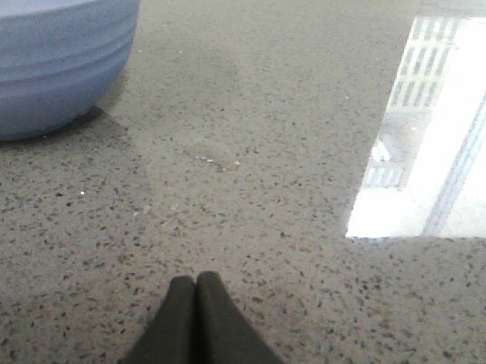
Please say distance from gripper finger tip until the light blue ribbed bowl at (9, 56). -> About 4.8 inches
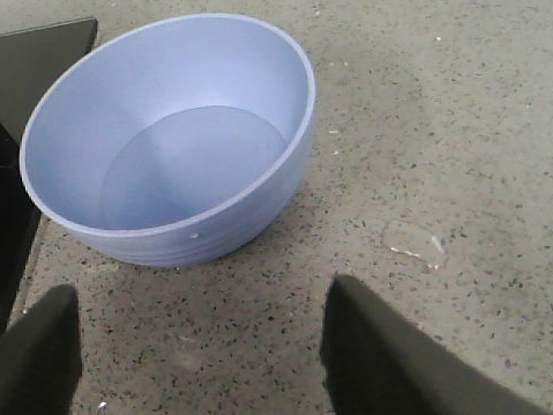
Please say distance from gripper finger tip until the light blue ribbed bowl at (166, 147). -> About 9.1 inches
